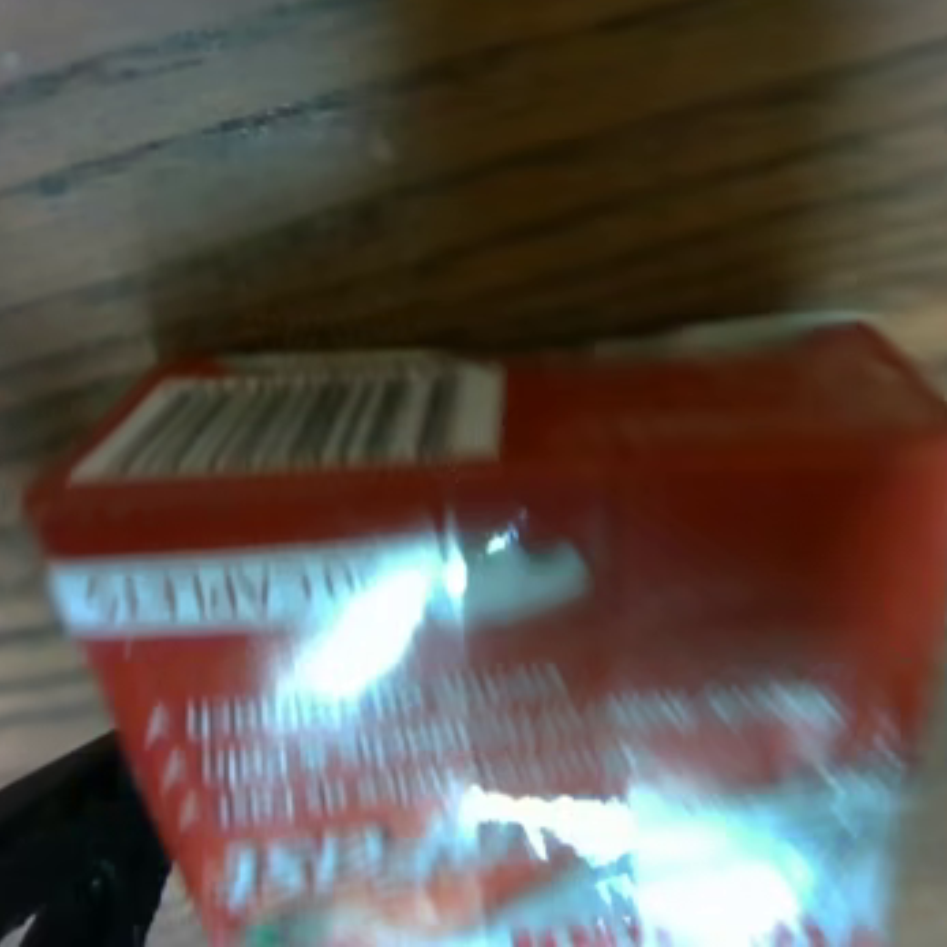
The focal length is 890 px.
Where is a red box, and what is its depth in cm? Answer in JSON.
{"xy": [500, 607], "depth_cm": 6.9}
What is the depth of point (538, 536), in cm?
6.7
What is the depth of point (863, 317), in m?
0.095
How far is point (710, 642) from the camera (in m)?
0.072
